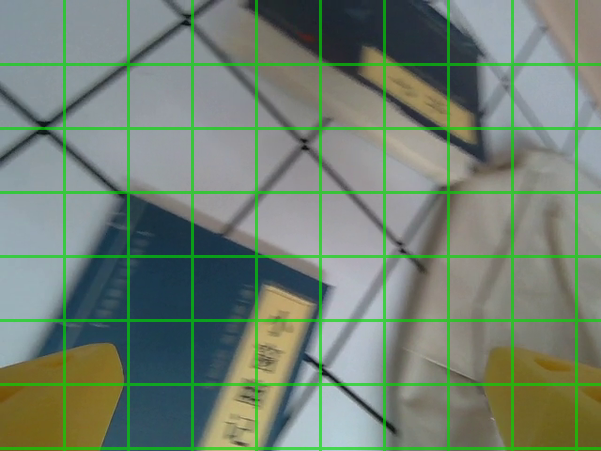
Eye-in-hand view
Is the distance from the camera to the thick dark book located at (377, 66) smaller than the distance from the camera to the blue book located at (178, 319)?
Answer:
No.
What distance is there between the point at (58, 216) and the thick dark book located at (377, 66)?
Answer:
The distance is about 20 centimeters.
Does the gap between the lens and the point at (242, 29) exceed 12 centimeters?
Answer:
Yes.
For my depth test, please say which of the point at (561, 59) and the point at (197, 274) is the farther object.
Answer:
That's the point at (561, 59).
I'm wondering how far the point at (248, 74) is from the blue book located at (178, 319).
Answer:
Looks like 15 centimeters.
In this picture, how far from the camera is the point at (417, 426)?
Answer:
23 centimeters, roughly.
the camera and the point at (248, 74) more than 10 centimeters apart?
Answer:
Yes.
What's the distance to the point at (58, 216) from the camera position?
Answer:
Estimated at 18 centimeters.
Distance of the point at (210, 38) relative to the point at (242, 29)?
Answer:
Approximately 2 centimeters.
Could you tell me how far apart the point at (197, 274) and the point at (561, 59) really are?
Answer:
My estimate is 42 centimeters.
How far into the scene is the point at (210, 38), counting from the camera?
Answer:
Roughly 22 centimeters from the viewpoint.
